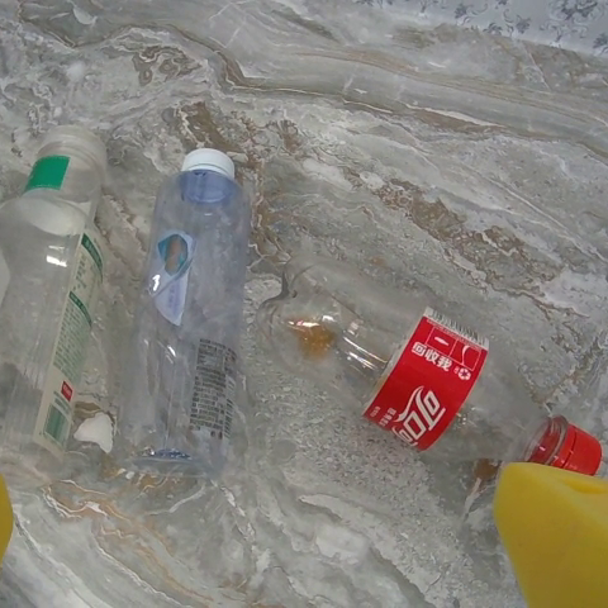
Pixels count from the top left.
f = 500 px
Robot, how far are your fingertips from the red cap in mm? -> 181 millimeters.
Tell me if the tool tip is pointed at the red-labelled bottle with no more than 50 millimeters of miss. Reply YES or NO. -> NO.
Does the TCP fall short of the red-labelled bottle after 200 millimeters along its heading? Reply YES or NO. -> NO.
